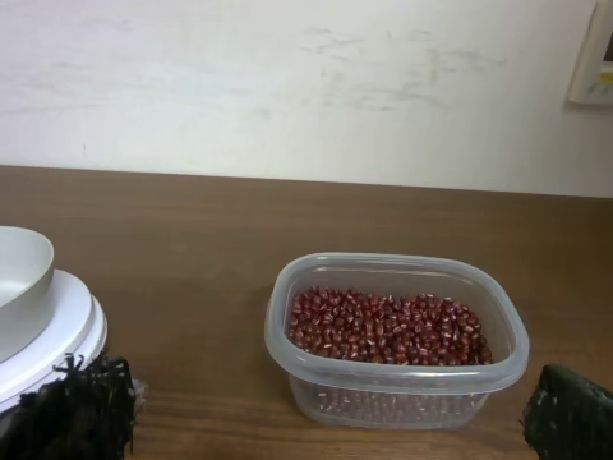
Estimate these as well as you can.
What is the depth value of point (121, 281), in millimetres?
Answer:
406
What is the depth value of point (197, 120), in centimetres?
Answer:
59.7
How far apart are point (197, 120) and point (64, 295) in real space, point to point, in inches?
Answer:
13.5
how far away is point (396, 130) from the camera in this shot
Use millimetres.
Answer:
584
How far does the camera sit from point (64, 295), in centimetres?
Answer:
32.3
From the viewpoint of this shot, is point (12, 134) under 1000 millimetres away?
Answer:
Yes.
